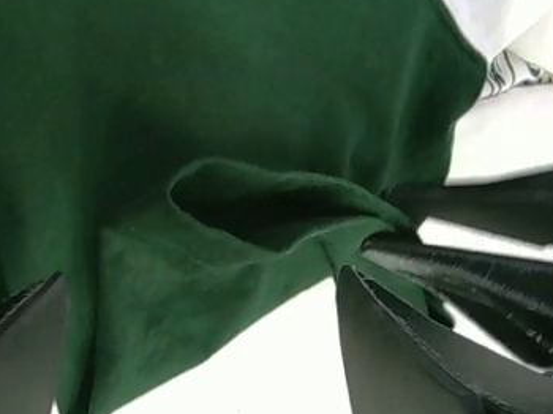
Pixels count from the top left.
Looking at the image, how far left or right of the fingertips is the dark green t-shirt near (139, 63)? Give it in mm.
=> Left: 17 mm.
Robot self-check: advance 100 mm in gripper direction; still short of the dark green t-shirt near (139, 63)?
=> No.
